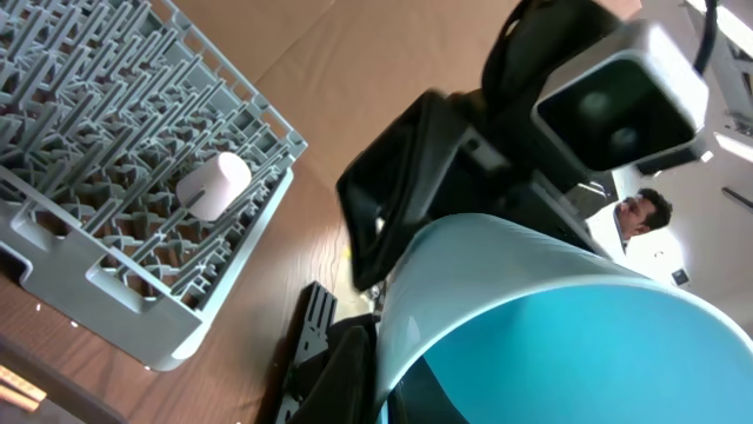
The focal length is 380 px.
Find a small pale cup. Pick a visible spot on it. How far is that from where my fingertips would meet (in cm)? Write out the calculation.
Where the fingertips would meet: pixel (375, 348), depth ≈ 9.5 cm
Small pale cup: pixel (214, 185), depth ≈ 52.1 cm
Forward = object depth - fingertip depth = 52.1 - 9.5 = 42.6 cm
Right of the fingertips ≈ -22.4 cm
Down from the fingertips ≈ -7.1 cm
Total distance = √(forward² + right² + down²) = √(42.6² + (-22.4)² + (-7.1)²) = 48.7 cm
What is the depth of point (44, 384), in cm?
32.8
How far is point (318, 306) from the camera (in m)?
0.671
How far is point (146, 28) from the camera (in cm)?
66.3
